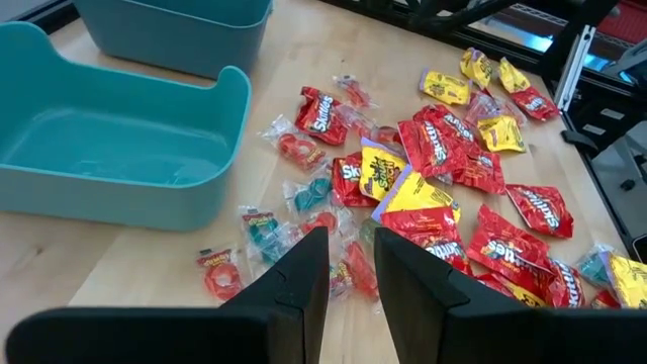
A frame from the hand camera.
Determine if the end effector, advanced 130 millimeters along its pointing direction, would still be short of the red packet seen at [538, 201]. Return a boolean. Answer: True
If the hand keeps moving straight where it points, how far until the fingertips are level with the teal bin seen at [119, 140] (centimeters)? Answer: 20.4 centimeters
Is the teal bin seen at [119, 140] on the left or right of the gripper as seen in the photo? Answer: Left
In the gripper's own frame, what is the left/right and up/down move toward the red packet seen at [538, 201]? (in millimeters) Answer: 237 millimeters right / 92 millimeters down
